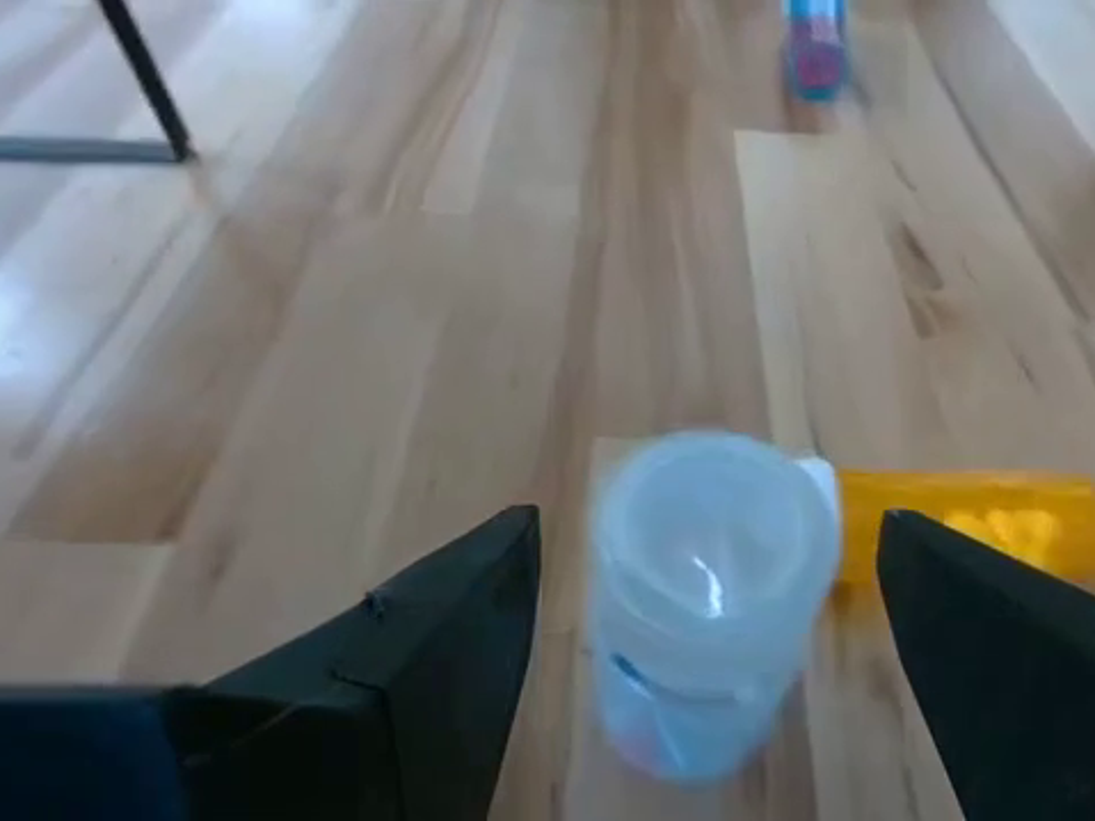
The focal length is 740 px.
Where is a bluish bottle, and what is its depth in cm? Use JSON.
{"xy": [817, 53], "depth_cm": 29.0}
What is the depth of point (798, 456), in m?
0.179
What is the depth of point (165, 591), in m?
0.154
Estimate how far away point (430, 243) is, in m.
0.229
